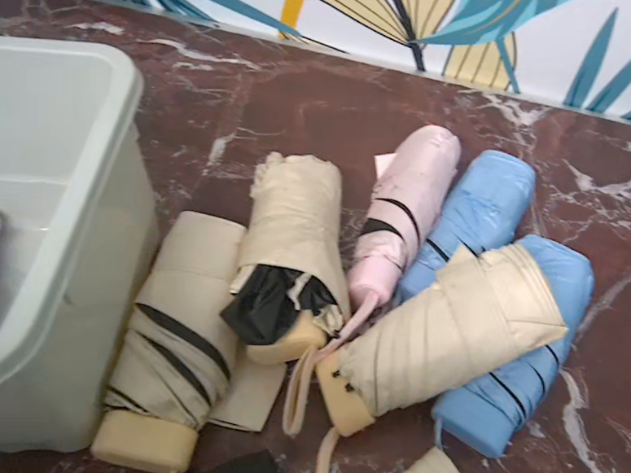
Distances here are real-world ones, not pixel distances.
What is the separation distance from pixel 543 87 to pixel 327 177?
0.973 ft

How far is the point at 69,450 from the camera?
0.375 metres

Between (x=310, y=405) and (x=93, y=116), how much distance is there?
0.229 metres

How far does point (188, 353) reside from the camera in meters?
0.378

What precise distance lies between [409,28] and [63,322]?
0.442 metres

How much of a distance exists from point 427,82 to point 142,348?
1.239 ft

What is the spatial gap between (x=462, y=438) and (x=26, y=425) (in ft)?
0.814

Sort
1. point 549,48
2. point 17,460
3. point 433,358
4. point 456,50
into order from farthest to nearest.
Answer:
point 456,50, point 549,48, point 17,460, point 433,358

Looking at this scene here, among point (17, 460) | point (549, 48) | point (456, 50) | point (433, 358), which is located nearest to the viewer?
point (433, 358)

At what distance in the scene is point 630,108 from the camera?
0.555 meters

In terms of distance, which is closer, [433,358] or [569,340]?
[433,358]

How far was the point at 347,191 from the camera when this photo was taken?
50.2 centimetres

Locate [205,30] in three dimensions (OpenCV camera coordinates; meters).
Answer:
(-0.108, -0.206, 0.651)

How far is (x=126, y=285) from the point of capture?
0.393 metres

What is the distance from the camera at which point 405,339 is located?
351 millimetres

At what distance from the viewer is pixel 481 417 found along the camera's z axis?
0.343 metres

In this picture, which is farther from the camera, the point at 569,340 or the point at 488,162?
the point at 488,162

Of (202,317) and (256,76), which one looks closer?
(202,317)

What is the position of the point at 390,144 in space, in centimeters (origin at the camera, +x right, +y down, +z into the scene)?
(7.6, -8.3, 53.5)

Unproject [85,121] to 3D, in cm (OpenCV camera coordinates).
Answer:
(-14.3, -6.9, 41.4)

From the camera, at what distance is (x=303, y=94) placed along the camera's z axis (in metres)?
0.584

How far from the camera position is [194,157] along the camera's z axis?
1.767ft

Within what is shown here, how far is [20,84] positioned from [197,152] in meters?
0.160
